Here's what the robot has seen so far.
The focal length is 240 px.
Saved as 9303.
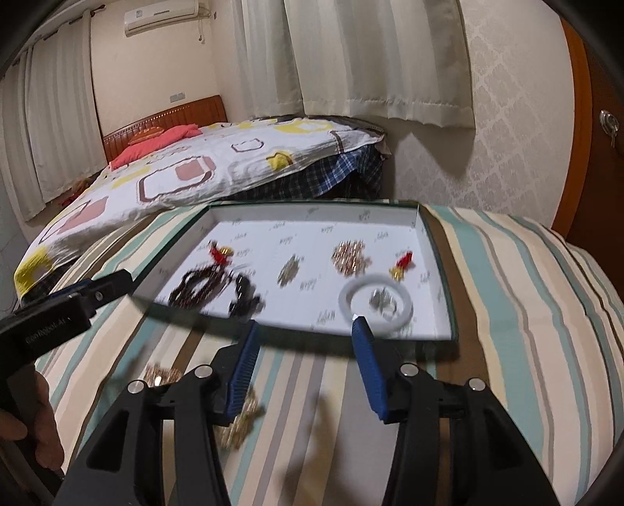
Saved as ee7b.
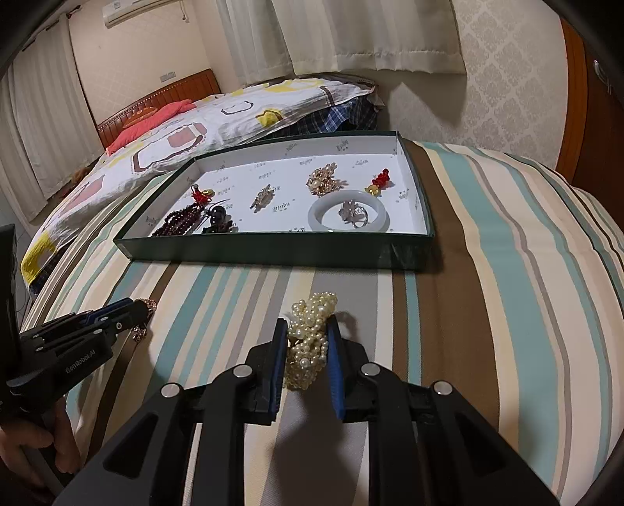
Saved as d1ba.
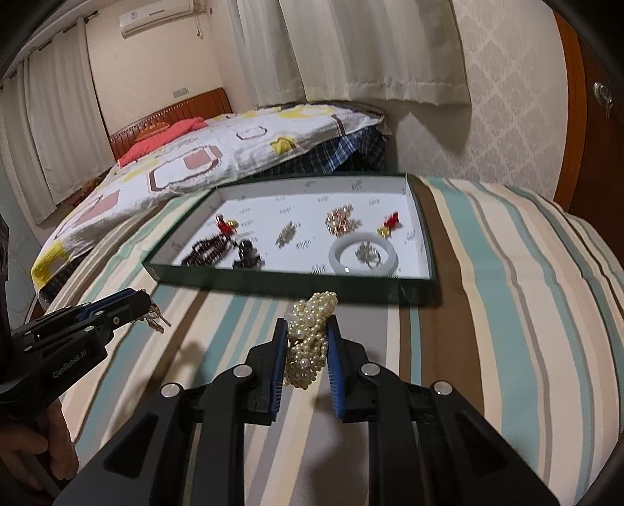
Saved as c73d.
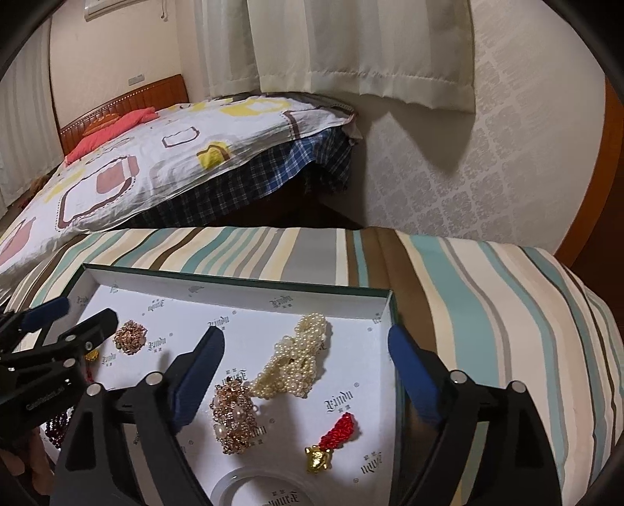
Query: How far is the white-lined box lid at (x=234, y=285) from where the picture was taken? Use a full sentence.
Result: Looking through the camera, the white-lined box lid at (x=234, y=285) is about 16.9 cm away.
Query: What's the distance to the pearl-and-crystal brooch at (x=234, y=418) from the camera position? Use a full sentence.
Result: From the viewpoint of this photo, the pearl-and-crystal brooch at (x=234, y=418) is 11.9 cm away.
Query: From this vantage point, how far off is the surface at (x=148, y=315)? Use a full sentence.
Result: The camera is separated from the surface at (x=148, y=315) by 18.4 cm.
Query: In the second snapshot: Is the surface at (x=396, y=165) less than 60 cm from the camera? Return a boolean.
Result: True
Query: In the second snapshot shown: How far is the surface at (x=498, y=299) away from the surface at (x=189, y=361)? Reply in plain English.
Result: Straight-line distance, the surface at (x=498, y=299) to the surface at (x=189, y=361): 22.0 cm.
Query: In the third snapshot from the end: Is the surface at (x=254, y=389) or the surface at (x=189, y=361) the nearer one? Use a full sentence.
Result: Looking at the surface at (x=254, y=389) and the surface at (x=189, y=361), what sits nearer the lens is the surface at (x=254, y=389).
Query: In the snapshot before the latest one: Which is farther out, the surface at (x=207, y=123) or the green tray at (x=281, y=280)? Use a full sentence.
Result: Of the surface at (x=207, y=123) and the green tray at (x=281, y=280), the one with the larger depth is the surface at (x=207, y=123).
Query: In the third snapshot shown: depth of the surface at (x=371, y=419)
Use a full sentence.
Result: From where the picture was taken, the surface at (x=371, y=419) is about 6.1 cm away.
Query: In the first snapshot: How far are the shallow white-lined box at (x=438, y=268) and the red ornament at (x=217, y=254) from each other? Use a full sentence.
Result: From the shallow white-lined box at (x=438, y=268) to the red ornament at (x=217, y=254) it is 26.0 cm.
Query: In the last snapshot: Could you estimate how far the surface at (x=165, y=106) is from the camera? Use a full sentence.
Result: Relative to the camera, the surface at (x=165, y=106) sits at a depth of 167.7 cm.
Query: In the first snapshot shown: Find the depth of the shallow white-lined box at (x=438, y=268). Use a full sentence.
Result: The shallow white-lined box at (x=438, y=268) sits 21.0 cm from the camera.
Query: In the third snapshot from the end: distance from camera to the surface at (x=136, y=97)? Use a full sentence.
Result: The photo places the surface at (x=136, y=97) at a depth of 153.9 cm.
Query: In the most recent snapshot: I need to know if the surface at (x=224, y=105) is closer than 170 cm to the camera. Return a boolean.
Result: True
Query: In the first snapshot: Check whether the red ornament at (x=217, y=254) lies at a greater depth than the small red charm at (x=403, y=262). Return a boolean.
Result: True
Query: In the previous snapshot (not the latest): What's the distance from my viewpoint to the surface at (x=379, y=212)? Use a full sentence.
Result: The surface at (x=379, y=212) sits 30.2 cm from the camera.
